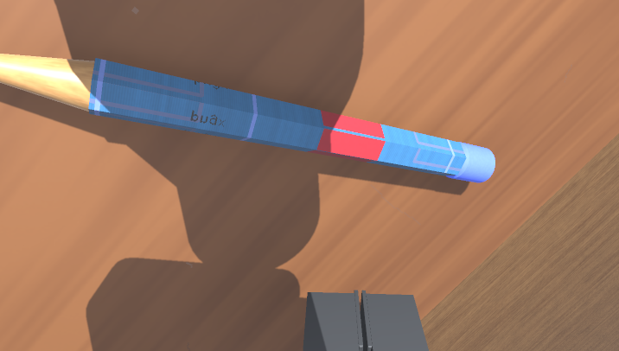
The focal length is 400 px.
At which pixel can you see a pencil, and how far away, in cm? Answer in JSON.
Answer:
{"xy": [225, 112], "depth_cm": 8.1}

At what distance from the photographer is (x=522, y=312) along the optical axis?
177.1 centimetres

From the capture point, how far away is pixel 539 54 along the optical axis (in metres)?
0.115

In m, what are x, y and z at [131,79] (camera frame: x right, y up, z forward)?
(-0.032, 0.017, 0.074)

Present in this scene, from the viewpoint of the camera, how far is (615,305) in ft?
6.874

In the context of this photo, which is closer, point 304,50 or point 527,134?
point 304,50

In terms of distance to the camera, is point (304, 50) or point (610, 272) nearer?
point (304, 50)

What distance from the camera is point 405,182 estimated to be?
0.121m

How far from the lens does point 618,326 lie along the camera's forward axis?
7.397ft

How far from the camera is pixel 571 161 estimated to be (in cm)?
14.4

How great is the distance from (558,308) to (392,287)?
7.087 ft

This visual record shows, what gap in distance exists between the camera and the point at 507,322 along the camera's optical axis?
1766 mm

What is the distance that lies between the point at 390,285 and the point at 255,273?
52 mm

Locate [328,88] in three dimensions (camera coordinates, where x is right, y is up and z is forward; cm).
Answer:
(0.5, 2.1, 9.7)

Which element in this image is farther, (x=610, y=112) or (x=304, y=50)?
(x=610, y=112)

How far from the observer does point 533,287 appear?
1698 millimetres

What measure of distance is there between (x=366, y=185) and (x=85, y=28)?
76 mm

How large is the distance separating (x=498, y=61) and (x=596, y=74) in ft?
0.139
